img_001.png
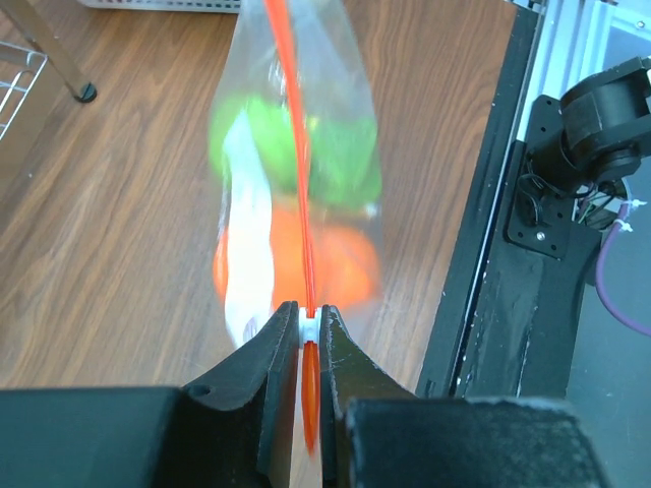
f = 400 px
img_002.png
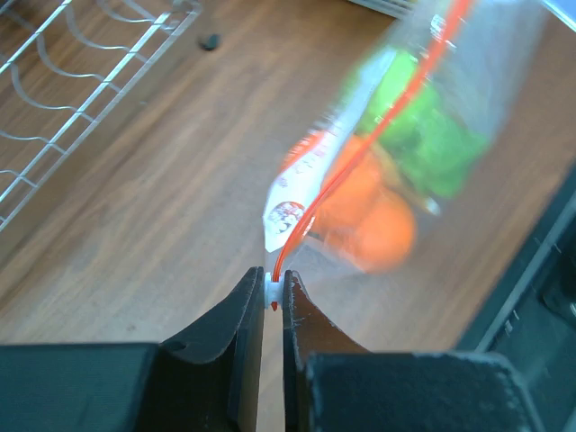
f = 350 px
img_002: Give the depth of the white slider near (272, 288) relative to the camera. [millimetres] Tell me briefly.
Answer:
The depth is 144 millimetres.
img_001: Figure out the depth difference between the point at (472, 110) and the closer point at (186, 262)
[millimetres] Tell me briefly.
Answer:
Approximately 91 millimetres.
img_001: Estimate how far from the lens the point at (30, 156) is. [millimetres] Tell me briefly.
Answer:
Somewhere near 393 millimetres.
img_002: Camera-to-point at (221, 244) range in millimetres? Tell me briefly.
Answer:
368 millimetres or so.
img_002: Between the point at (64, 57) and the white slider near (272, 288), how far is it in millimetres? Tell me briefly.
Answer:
About 387 millimetres apart.
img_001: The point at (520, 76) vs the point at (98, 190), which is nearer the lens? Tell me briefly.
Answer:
Pretty sure it's the point at (98, 190).
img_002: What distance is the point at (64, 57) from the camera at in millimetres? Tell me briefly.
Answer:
I'd estimate 373 millimetres.
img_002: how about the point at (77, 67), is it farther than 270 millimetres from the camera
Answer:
yes
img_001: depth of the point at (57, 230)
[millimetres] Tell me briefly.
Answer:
It's about 379 millimetres away.
